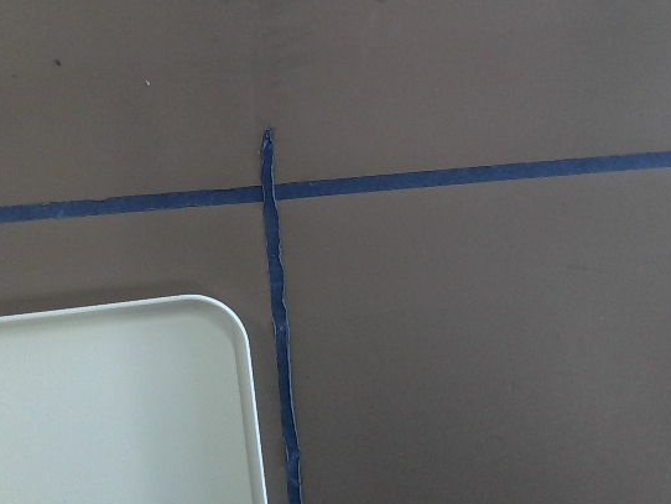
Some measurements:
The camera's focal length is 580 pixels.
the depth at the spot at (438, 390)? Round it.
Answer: Roughly 14 inches.
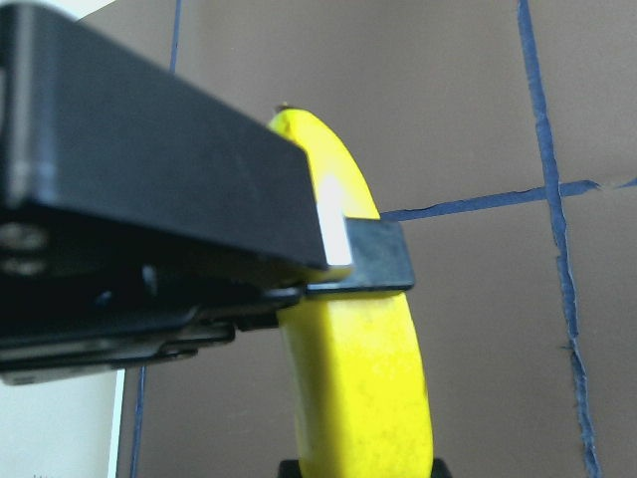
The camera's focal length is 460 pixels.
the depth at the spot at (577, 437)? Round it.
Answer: Roughly 12 inches.
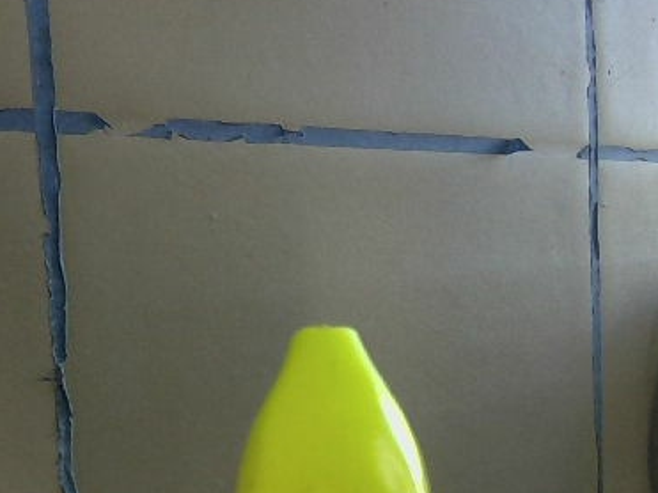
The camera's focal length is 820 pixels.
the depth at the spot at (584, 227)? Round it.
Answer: Roughly 23 inches.
